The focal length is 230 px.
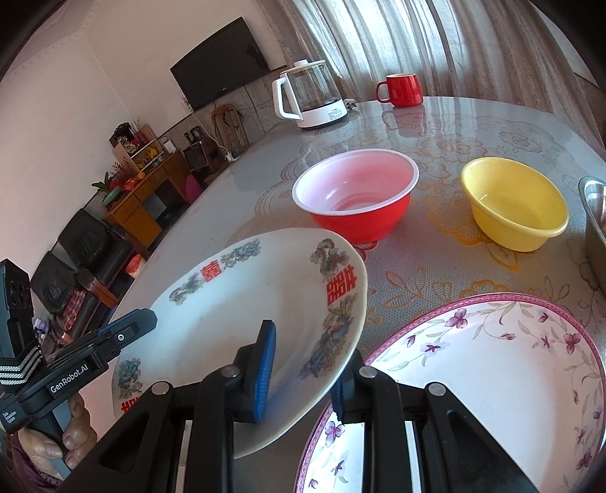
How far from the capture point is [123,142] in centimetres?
205.2

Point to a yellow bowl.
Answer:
[515,204]

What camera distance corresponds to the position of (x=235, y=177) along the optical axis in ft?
1.517

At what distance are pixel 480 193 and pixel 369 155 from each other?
124mm

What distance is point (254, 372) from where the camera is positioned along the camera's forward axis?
0.080 m

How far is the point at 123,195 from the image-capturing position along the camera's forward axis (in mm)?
2029

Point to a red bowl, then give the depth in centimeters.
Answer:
(356, 197), 23.7 centimeters

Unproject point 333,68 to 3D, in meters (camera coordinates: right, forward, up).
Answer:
(0.255, 1.226, 1.419)

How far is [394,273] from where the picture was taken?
0.177 metres

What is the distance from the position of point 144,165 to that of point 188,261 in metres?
3.036

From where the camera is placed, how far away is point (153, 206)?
254.2 centimetres

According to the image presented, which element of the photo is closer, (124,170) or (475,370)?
(475,370)

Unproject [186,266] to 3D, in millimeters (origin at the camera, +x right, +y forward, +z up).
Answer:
(-158, 301, -2)

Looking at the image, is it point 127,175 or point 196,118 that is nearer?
point 196,118

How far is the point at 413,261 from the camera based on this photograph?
0.579 feet

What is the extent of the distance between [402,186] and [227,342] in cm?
19.4

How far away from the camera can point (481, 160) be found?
0.529 ft

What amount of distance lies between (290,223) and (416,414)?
238 mm

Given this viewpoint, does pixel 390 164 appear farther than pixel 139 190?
No
